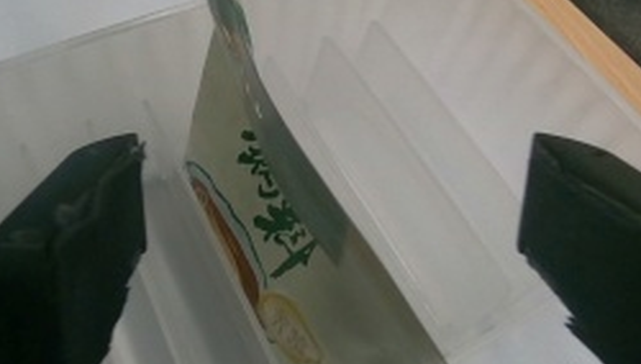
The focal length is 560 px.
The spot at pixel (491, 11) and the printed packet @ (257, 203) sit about 13.1 cm from each other.
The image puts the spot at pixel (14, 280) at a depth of 6.4 cm.
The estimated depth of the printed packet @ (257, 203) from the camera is 17.7 cm.
